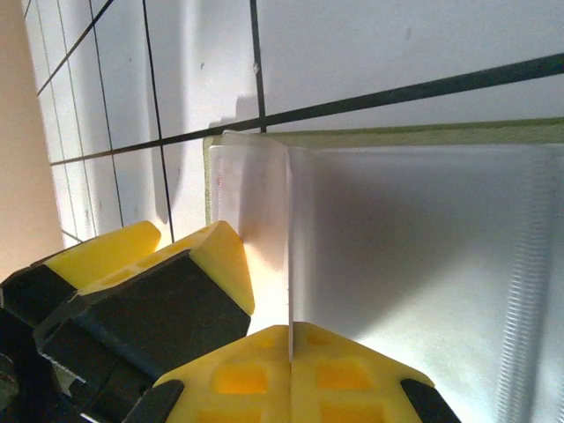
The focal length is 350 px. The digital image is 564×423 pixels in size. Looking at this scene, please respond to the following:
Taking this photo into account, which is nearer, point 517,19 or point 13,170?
point 517,19

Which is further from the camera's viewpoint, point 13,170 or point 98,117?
point 13,170

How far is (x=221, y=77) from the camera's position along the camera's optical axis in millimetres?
154

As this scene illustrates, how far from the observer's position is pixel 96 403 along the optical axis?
3.84 inches

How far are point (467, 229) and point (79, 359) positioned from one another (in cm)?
10.8

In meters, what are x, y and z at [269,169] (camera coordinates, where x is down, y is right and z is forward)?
(-0.018, -0.005, 0.137)

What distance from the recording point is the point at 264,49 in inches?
5.14

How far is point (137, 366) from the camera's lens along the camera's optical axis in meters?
0.102

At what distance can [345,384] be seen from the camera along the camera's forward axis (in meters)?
0.071

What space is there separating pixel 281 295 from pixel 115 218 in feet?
0.740

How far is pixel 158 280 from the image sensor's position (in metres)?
0.106

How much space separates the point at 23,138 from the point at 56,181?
0.407 ft

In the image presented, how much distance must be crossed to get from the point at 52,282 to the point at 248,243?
11.8cm

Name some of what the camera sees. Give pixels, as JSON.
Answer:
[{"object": "thin clear leaf", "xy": [289, 229]}]

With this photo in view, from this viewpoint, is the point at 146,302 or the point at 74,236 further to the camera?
the point at 74,236

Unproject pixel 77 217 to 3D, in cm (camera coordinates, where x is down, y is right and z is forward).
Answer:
(0.2, -25.2, 42.7)

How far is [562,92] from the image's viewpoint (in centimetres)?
6.9

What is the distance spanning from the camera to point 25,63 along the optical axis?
1.789ft
